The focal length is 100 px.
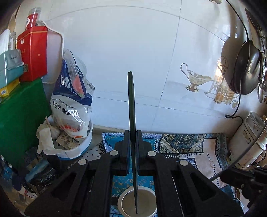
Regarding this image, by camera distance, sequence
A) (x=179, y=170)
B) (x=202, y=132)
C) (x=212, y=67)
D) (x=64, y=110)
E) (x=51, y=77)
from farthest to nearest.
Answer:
(x=202, y=132)
(x=51, y=77)
(x=212, y=67)
(x=64, y=110)
(x=179, y=170)

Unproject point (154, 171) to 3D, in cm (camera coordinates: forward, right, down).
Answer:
(6.5, 1.5, 4.7)

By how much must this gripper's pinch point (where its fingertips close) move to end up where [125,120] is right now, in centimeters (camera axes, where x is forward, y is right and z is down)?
(24.5, -3.2, 1.3)

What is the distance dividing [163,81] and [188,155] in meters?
0.333

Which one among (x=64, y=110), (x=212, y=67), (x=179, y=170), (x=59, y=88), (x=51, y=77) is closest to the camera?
(x=179, y=170)

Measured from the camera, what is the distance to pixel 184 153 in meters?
0.382

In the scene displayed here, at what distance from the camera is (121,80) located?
0.294m

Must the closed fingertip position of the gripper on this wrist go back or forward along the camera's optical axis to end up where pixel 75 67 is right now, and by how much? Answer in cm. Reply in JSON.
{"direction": "forward", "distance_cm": 5.1}

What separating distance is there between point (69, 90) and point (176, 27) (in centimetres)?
31.2

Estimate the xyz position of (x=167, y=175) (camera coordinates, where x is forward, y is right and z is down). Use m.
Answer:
(0.054, 0.022, 0.045)

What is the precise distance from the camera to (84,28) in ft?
0.670

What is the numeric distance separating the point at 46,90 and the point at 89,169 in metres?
0.413

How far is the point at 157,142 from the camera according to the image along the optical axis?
0.411 m

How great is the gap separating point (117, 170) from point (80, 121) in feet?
0.726

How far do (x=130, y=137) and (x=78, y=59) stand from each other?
24.4 cm

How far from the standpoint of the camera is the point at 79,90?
186 mm

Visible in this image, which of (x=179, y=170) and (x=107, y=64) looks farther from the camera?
(x=107, y=64)

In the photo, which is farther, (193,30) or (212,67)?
(212,67)

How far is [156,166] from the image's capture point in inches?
2.54

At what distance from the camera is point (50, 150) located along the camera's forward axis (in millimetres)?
191

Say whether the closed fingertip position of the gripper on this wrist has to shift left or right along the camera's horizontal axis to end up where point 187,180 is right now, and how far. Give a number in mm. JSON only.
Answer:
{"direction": "right", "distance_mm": 35}

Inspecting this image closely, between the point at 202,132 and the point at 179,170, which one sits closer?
the point at 179,170

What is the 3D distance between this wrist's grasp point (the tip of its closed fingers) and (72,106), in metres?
0.176

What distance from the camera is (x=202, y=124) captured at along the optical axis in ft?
1.221

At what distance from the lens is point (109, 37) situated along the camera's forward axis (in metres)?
0.226

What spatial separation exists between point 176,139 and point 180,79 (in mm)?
251

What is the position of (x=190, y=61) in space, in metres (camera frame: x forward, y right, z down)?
(0.247, 0.167, -0.137)
